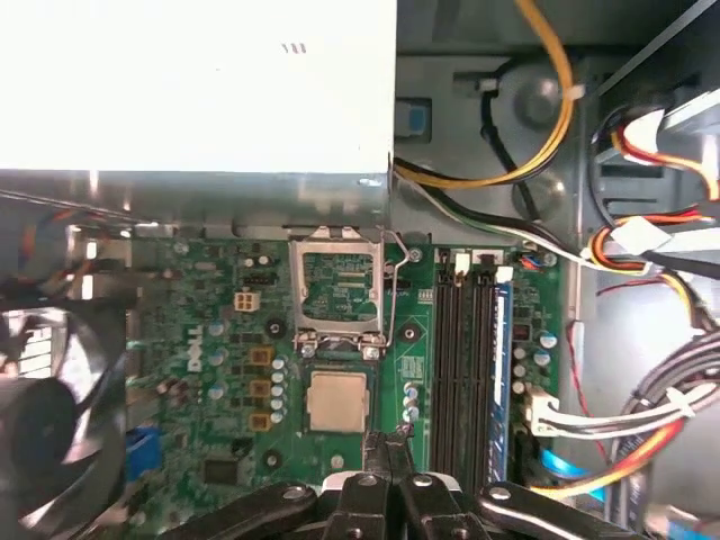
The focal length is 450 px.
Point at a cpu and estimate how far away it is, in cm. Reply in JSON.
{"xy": [339, 401], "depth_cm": 24.2}
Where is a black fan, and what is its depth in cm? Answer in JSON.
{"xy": [45, 417], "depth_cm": 15.8}
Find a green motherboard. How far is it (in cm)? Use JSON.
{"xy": [215, 339], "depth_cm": 25.3}
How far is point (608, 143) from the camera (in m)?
0.229
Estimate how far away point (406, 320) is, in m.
0.246
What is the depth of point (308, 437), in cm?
25.0
